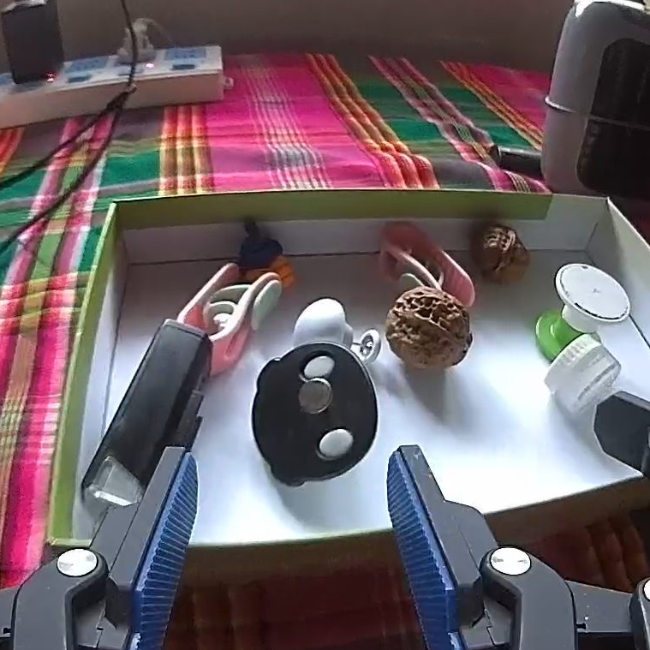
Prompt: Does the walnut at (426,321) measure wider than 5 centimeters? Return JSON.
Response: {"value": false}

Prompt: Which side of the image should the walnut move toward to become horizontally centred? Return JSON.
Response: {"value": "left"}

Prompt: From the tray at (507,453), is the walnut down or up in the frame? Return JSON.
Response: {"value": "up"}

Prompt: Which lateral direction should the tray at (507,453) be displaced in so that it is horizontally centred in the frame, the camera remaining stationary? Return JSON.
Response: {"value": "left"}

